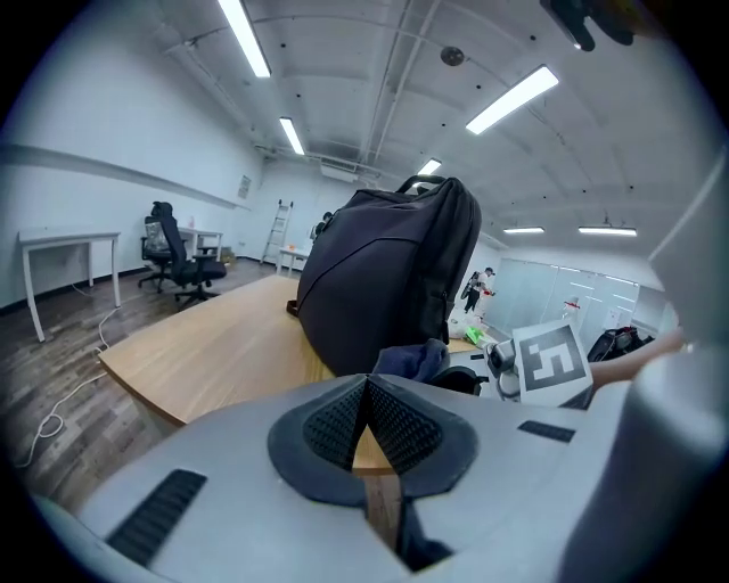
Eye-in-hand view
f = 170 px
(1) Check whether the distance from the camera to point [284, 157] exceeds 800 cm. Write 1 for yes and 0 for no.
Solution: 0
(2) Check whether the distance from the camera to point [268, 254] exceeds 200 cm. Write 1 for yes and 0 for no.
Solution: 1
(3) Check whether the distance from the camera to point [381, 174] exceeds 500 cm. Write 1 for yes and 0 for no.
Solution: 0
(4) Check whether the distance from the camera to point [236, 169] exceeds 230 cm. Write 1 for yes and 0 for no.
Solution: 1
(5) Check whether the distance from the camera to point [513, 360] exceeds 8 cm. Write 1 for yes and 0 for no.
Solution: 1
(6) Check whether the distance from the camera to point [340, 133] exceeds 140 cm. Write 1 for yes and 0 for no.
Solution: 1
